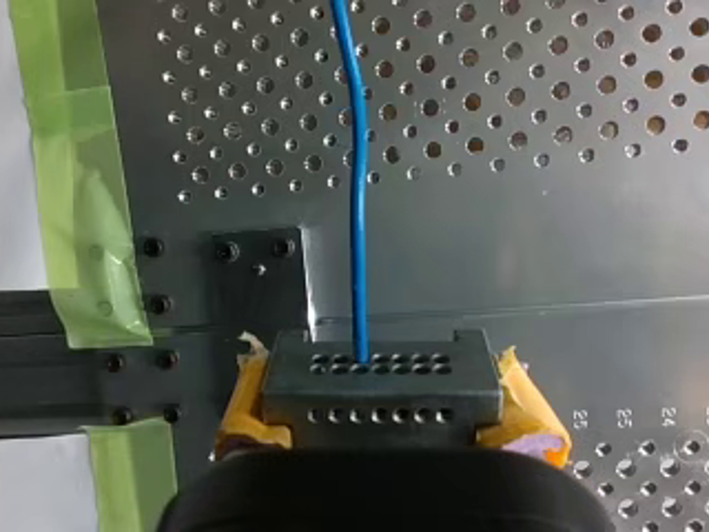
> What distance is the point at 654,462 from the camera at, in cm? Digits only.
31.5
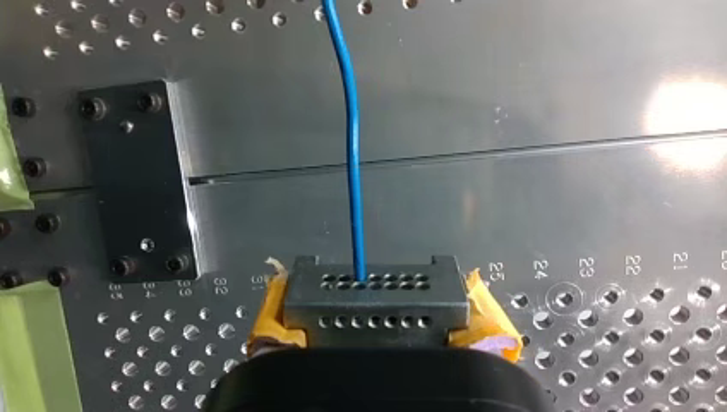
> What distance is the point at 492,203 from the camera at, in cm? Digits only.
24.0
